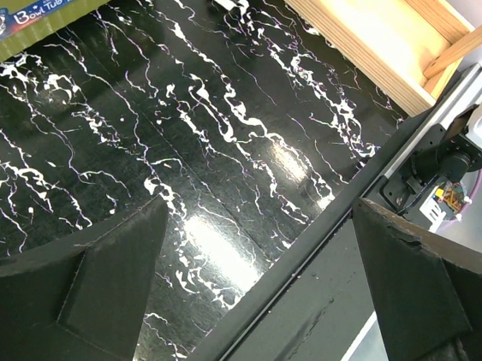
Query: As seen in the frame, on which horizontal side of the fingertips is the sticker at (x=4, y=23)?
A) right
B) left
Result: B)
Query: Does a forward move of 4.3 inches take the gripper's fingertips past the sticker at (x=4, y=23)?
A) Yes
B) No
Result: B)
